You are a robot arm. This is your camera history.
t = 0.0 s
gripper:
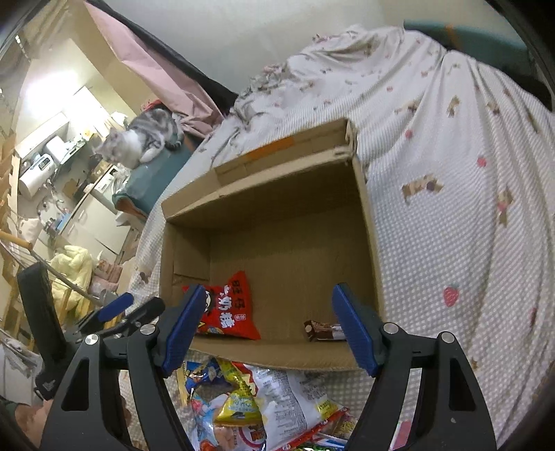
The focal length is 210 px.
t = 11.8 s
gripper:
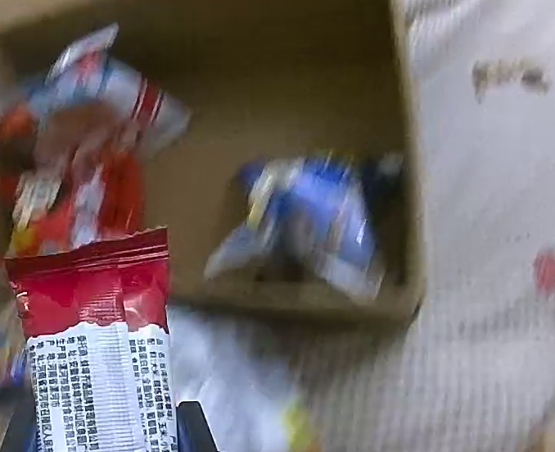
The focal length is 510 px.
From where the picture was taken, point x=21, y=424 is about 9.1 cm away.
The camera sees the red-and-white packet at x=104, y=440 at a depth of 9.6 cm.
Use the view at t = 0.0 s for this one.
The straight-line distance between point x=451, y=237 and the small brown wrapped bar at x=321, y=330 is 20.5 cm.
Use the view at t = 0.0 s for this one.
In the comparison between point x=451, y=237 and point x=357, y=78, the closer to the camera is point x=451, y=237.
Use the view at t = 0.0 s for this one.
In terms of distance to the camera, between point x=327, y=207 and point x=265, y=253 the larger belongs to point x=265, y=253.
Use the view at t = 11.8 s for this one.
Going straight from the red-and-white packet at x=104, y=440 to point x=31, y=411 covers 1.8 cm.
